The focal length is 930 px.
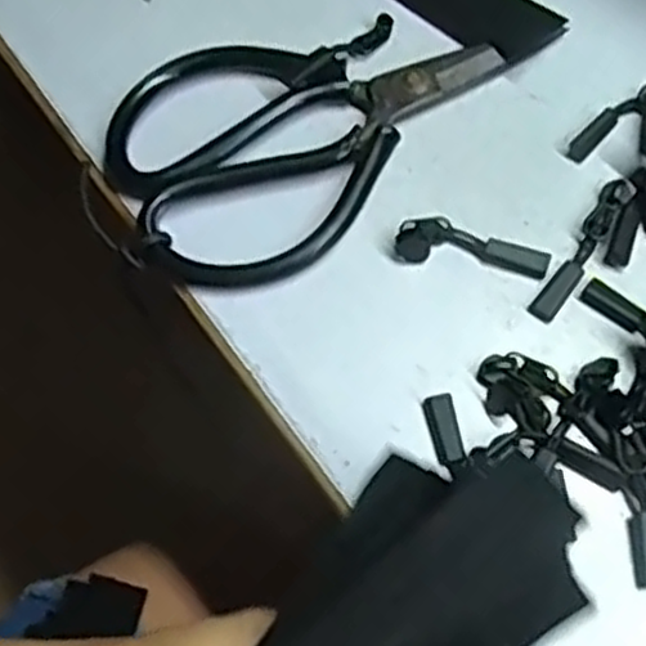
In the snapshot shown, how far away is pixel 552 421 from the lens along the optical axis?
1.016ft

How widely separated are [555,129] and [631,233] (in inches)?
2.11

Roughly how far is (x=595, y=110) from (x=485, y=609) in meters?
0.202

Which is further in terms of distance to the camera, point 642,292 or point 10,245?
point 10,245

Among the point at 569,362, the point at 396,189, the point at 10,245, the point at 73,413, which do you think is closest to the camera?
the point at 569,362

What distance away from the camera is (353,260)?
344mm

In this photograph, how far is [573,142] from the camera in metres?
0.354

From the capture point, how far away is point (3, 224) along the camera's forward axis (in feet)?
5.449

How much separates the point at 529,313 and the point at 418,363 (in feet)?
0.146

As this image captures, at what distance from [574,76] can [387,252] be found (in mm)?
107

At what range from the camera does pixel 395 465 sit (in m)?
0.254

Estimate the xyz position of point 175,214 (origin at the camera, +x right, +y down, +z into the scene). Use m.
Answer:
(-0.055, -0.041, 0.356)

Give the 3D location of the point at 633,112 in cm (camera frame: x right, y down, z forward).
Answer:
(12.1, -8.2, 35.7)

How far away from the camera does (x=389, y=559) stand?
0.243 metres

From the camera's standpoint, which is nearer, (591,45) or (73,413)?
(591,45)

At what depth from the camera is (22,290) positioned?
177.1 cm

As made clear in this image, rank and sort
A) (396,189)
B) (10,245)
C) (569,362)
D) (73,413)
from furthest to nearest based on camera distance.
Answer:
(73,413)
(10,245)
(396,189)
(569,362)

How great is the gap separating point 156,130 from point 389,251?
10.4 cm

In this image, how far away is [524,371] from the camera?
0.316 m

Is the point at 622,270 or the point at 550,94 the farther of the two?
the point at 550,94

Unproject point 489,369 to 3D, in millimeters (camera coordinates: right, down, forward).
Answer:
(57, 16, 317)

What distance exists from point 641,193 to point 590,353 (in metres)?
0.065

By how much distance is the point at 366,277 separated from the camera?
34.1 centimetres
